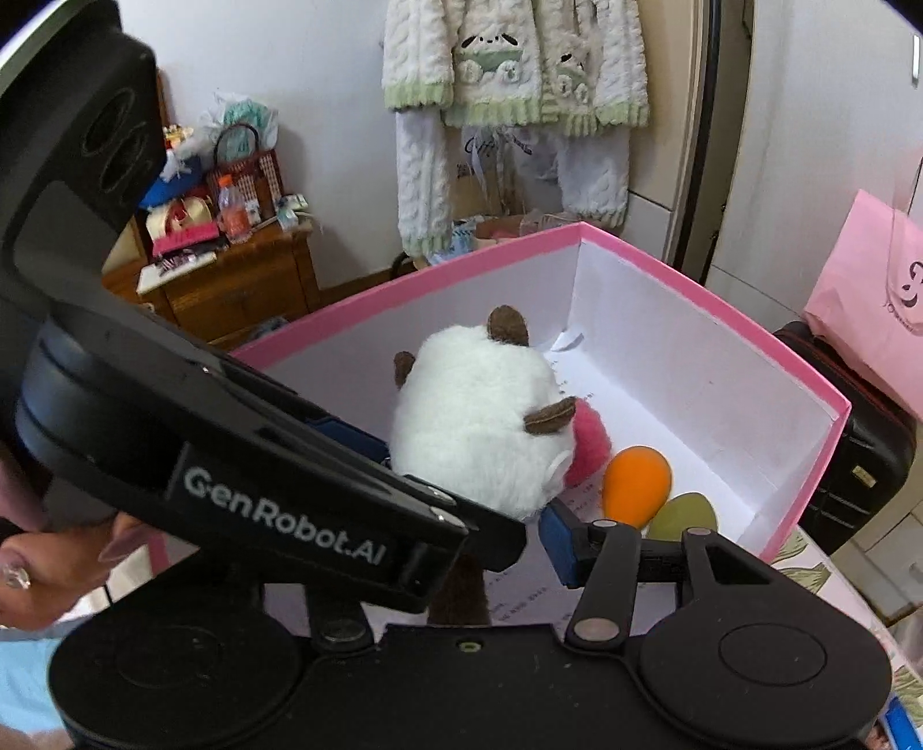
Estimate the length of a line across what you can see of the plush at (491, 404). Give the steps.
Real span ~ 5.7 cm
Opposite edges: (408, 373), (574, 436)
Span in pixels = sqrt((574 - 408)**2 + (436 - 373)**2) = 178 px
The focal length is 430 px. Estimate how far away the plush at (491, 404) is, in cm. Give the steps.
Distance from the camera = focal length * real span / span in pixels = 430 * 5.7 / 178 = 13.8 cm
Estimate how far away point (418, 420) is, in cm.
13.2
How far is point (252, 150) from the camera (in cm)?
90.6
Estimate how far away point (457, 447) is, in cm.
13.0
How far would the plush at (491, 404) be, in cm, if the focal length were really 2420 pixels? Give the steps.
Distance from the camera = focal length * real span / span in pixels = 2420 * 5.7 / 178 = 77.5 cm
